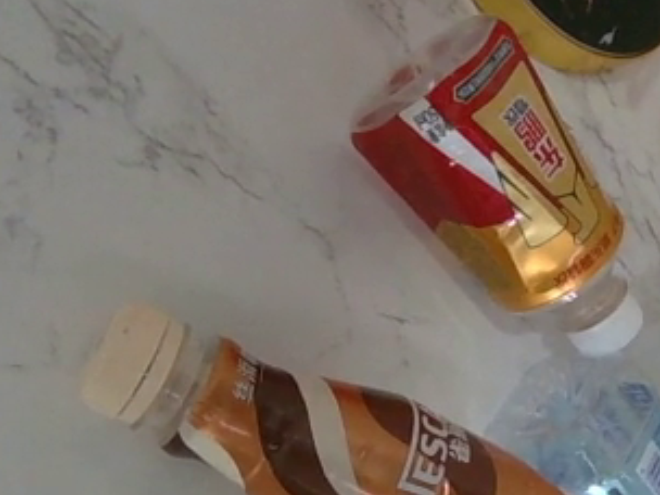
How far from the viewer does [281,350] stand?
0.289 meters

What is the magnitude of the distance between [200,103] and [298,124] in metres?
0.036

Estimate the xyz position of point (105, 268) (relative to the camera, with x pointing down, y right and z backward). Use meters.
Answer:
(0.007, -0.067, -0.263)

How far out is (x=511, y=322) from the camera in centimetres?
34.4

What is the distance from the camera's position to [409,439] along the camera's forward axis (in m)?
0.246

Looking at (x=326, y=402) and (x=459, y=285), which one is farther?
(x=459, y=285)

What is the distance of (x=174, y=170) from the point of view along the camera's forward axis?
27.9 centimetres

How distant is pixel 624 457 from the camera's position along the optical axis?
0.290 meters

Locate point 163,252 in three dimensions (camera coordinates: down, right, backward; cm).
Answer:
(0.2, -5.1, -27.3)

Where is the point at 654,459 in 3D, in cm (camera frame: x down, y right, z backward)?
(7.7, 11.9, -29.6)

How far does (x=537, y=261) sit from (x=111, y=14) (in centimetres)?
15.9

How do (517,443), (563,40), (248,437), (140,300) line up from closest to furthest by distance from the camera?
(248,437) → (140,300) → (517,443) → (563,40)

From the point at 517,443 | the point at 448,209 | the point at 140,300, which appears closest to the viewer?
the point at 140,300

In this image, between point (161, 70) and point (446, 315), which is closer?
point (161, 70)

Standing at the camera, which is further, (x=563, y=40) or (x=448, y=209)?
(x=563, y=40)

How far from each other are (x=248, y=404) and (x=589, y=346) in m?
0.149

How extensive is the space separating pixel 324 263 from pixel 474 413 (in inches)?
3.44

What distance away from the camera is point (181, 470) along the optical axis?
0.265 meters

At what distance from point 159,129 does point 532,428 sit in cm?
17.4

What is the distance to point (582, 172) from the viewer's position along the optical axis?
0.967ft

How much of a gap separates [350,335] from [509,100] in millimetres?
98

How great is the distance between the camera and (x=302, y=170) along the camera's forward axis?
30.3cm

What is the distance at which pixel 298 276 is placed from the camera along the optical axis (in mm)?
296
